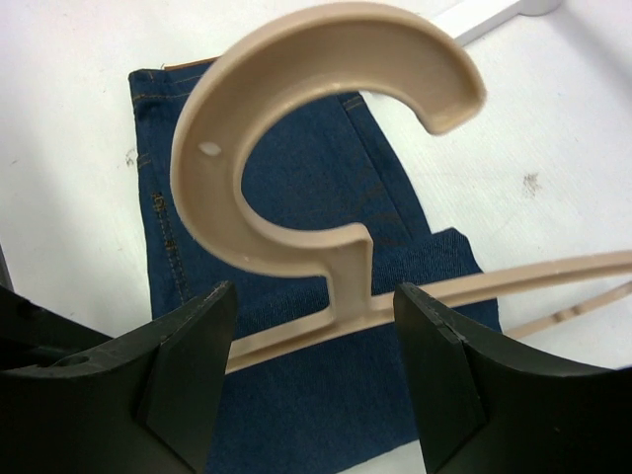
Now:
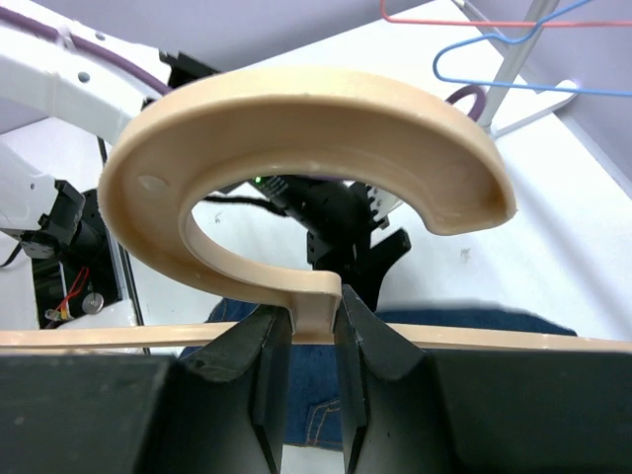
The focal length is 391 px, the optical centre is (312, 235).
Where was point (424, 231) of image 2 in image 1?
[461, 149]
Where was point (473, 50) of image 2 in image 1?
out of view
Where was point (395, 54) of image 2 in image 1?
out of view
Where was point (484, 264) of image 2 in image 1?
[563, 195]
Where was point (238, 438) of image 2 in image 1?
on the gripper
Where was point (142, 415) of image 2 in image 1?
on the gripper
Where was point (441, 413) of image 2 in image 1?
on the gripper
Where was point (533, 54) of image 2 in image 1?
out of view
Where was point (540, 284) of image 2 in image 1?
out of view
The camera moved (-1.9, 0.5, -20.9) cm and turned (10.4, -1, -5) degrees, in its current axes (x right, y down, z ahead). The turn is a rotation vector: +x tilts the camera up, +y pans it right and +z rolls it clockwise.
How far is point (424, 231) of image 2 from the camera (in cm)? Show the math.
In image 1: (461, 149)
Lens distortion: small
With the camera's turn undone = (461, 149) rotated by (-10.4, 1, 5) degrees = (470, 234)
Parallax in x = 470 - 424 = 46 px
Pixels from centre = 470 - 312 = 158 px
Depth = (focal length * move right - pixels from centre * move ahead) / parallax = (391 * (-1.9) - 158 * (-20.9)) / 46 = (-742.9 - (-3302.2)) / 46 = 2559.3 / 46 = 55.6 cm
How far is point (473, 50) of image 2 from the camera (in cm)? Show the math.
In image 1: out of view, so can't triangulate
Depth by eye ~ 69.2 cm
